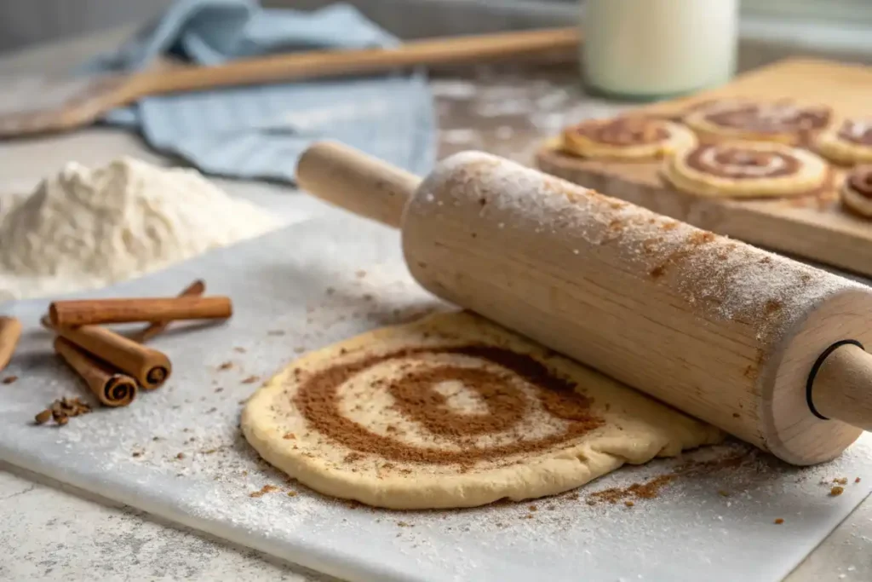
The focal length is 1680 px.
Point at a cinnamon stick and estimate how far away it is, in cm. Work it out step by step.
Location: (138, 310)
Opposite edges: (48, 314), (232, 306)
Size in pixels = √((232 − 48)² + (314 − 306)²) = 184 px
Physical size ≈ 7.8 cm
Distance from the camera = focal length × physical size ÷ size in pixels = 1680 × 7.8 ÷ 184 = 71.2 cm
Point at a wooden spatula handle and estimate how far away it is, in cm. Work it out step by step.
Location: (357, 60)
Opposite edges: (134, 83), (576, 38)
Size in pixels = √((576 − 134)² + (83 − 38)²) = 444 px
Physical size ≈ 30.4 cm
Distance from the camera = focal length × physical size ÷ size in pixels = 1680 × 30.4 ÷ 444 = 115.0 cm
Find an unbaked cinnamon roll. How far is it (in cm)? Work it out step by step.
Location: (748, 171)
Opposite edges: (663, 169), (828, 171)
Size in pixels = √((828 − 663)² + (171 − 169)²) = 165 px
Physical size ≈ 7.9 cm
Distance from the camera = focal length × physical size ÷ size in pixels = 1680 × 7.9 ÷ 165 = 80.4 cm
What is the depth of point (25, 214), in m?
0.82
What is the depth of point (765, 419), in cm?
59.9
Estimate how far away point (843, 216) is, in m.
0.77
